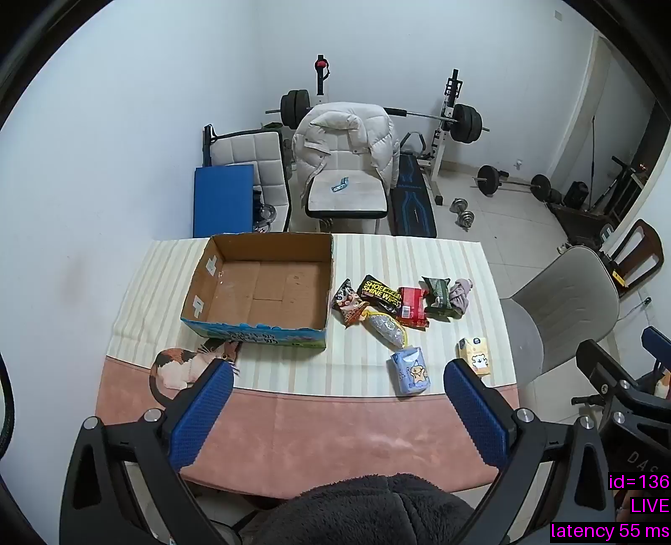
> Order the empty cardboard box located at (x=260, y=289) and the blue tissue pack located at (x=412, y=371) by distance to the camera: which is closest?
The blue tissue pack
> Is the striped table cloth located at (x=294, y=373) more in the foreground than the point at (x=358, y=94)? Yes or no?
Yes
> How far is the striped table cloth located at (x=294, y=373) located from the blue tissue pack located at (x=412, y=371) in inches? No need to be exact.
9 inches
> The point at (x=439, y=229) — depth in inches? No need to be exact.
68 inches
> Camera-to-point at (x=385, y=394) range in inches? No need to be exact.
19 inches
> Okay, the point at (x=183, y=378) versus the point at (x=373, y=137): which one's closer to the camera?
The point at (x=183, y=378)
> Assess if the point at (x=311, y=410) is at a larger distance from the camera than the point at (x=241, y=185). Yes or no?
No
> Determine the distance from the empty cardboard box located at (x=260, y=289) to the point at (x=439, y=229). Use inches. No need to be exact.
60 inches
